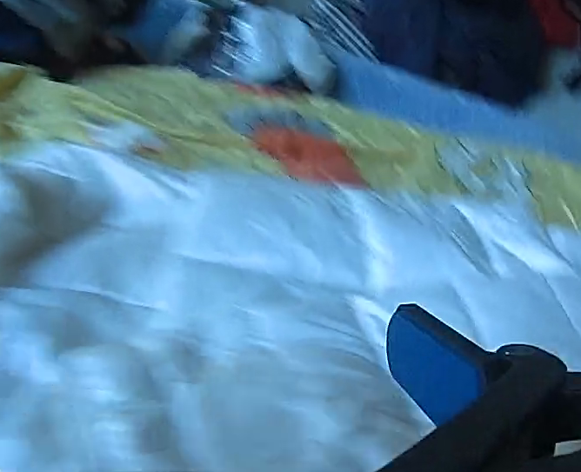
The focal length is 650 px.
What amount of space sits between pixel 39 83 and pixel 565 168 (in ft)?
1.69

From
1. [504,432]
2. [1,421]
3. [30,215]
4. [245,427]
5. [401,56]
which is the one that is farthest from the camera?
[401,56]

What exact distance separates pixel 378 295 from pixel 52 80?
35.8 centimetres

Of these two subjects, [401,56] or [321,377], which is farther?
[401,56]

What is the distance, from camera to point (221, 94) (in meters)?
0.59

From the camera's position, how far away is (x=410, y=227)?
340 millimetres

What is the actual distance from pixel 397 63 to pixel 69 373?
1.28 metres

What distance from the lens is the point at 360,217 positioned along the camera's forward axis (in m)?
0.34

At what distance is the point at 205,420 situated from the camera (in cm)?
23.4

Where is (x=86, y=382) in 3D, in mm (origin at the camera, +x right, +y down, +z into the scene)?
(-74, 56, 231)

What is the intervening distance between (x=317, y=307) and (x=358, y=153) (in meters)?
0.26

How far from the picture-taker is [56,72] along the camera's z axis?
1.717 ft

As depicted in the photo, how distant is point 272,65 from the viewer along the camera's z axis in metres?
0.69

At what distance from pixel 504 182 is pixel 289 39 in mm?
303

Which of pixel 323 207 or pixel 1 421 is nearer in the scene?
pixel 1 421

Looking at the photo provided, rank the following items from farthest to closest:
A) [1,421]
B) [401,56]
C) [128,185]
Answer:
1. [401,56]
2. [128,185]
3. [1,421]

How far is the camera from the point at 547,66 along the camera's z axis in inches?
60.07

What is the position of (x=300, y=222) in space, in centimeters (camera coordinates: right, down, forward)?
(0.5, -0.6, 32.3)

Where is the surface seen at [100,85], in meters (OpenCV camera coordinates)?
(-0.167, -0.132, 0.546)

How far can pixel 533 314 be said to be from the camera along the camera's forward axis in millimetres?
300

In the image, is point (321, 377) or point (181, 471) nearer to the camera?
point (181, 471)

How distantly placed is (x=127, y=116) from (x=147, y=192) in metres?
0.17

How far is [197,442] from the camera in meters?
0.22
